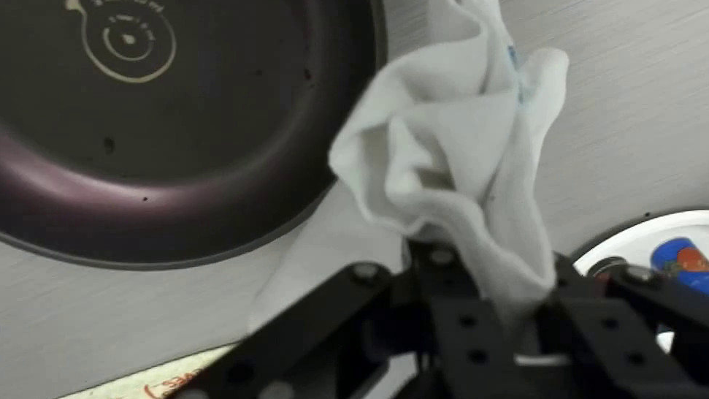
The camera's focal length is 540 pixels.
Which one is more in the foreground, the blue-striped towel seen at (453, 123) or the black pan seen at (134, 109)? The blue-striped towel.
